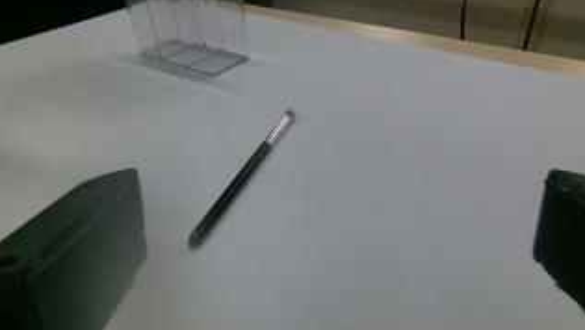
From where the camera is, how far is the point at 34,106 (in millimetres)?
381

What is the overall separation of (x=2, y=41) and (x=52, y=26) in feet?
0.333

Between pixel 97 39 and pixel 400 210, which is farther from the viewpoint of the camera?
pixel 97 39

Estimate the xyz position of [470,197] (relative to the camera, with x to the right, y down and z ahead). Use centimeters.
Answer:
(11.0, 2.0, 24.6)

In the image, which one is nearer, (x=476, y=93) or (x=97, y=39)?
(x=476, y=93)

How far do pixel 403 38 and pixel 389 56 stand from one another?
0.125 metres

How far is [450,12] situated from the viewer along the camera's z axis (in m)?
1.425

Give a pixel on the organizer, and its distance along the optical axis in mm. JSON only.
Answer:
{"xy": [181, 12], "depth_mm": 389}

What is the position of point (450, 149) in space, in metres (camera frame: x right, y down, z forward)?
(0.114, -0.011, 0.288)

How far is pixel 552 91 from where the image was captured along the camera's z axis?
348 mm

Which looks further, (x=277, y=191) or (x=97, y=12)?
(x=97, y=12)

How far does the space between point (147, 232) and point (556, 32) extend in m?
1.494

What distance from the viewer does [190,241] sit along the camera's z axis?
0.227m

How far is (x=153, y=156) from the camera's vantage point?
0.994ft

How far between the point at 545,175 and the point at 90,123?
0.353 m

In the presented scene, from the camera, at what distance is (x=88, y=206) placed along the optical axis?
71 mm

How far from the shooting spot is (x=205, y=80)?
0.407 meters

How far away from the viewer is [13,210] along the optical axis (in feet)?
0.864
